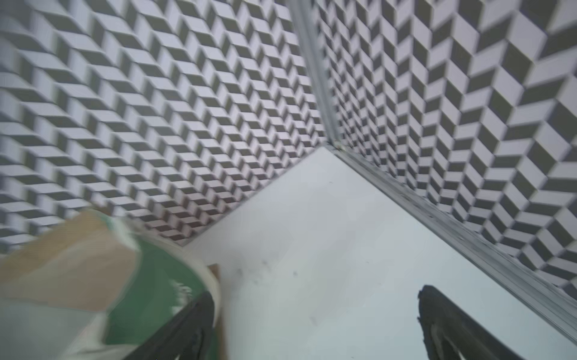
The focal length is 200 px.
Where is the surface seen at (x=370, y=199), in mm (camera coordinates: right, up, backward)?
(155, -29, -406)

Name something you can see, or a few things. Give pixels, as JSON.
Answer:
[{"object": "blurred bag", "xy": [78, 265]}]

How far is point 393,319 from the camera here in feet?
0.85

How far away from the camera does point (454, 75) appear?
0.22 metres

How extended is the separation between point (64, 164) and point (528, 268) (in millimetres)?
691

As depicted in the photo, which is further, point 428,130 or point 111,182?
point 111,182

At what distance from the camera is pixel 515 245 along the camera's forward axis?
0.864ft

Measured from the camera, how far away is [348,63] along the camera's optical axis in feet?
1.20

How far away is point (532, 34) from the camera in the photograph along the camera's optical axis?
153 mm

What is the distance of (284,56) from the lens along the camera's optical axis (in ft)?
1.32

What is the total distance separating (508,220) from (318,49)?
403 mm

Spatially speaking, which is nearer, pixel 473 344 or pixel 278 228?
pixel 473 344

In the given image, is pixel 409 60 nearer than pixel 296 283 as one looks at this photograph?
Yes

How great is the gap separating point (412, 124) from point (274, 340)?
1.208ft

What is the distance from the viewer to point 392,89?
1.022ft

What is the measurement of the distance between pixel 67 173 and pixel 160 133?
0.504 feet

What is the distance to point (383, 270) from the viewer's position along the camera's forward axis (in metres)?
0.31

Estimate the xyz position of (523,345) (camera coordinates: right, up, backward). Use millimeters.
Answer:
(236, -156, -207)
